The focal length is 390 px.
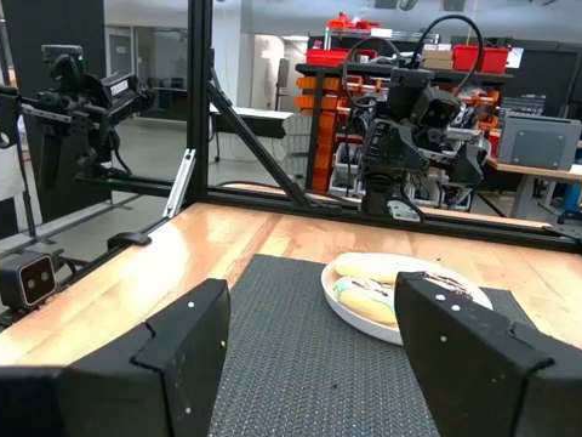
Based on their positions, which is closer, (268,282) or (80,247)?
(268,282)

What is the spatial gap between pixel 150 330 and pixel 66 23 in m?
2.934

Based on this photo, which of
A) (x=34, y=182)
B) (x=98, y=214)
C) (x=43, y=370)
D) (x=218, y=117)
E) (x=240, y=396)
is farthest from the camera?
(x=98, y=214)

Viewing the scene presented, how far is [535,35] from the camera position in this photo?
3643 mm

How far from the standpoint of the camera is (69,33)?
239.9cm

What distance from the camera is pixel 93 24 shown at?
101.73 inches

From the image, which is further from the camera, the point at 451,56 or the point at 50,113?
the point at 451,56

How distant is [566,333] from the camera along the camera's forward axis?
46.0 centimetres

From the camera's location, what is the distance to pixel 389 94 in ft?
2.052

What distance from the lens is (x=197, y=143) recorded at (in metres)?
0.750

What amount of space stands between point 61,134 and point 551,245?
0.887m

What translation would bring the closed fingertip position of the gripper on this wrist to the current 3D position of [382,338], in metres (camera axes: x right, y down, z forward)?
(0.087, 0.102, 0.297)

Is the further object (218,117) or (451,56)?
(451,56)

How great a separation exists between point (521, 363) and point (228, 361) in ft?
1.073

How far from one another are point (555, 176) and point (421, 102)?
1846mm

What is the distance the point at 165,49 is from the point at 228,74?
2.594 ft

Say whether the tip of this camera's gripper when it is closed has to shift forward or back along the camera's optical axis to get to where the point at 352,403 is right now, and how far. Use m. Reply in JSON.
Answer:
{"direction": "forward", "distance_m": 0.214}

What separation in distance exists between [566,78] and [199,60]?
4003mm

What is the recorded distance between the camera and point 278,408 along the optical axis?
31.1 centimetres

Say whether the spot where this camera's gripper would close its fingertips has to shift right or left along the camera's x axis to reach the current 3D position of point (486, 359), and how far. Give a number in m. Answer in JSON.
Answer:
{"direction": "right", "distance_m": 0.027}

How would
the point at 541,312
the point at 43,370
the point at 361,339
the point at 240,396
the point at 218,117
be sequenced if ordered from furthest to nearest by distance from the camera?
the point at 218,117, the point at 541,312, the point at 361,339, the point at 240,396, the point at 43,370

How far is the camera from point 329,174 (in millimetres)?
2700

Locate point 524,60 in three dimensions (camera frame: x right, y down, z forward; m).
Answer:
(2.090, -1.420, 3.619)

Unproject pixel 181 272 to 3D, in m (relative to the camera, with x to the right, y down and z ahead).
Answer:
(-0.143, 0.070, 0.509)

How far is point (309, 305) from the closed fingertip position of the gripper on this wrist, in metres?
0.362

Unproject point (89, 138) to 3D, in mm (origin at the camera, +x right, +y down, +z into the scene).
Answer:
(-392, -154, 750)

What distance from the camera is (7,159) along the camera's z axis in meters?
2.090
